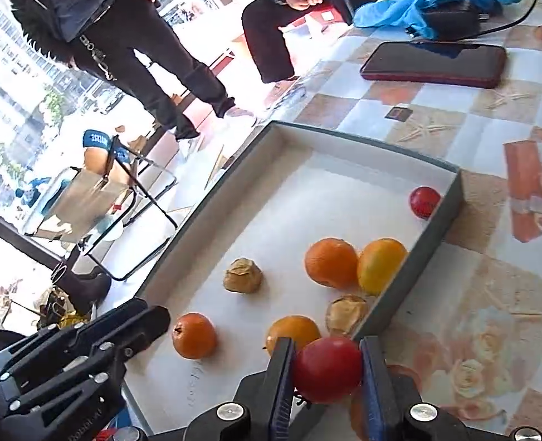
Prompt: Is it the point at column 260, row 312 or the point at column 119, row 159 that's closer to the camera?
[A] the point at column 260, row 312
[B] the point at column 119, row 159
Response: A

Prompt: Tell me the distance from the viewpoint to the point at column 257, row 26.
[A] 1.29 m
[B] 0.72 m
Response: A

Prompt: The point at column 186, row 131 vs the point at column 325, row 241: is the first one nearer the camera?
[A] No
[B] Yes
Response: A

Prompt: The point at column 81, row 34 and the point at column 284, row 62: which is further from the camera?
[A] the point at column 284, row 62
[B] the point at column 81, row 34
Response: A

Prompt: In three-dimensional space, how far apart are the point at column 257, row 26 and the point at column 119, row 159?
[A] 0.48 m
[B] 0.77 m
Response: B

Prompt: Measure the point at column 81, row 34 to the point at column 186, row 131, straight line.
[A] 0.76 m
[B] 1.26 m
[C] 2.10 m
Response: A

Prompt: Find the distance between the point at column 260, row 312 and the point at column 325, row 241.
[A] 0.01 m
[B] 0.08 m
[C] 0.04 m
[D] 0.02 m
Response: B

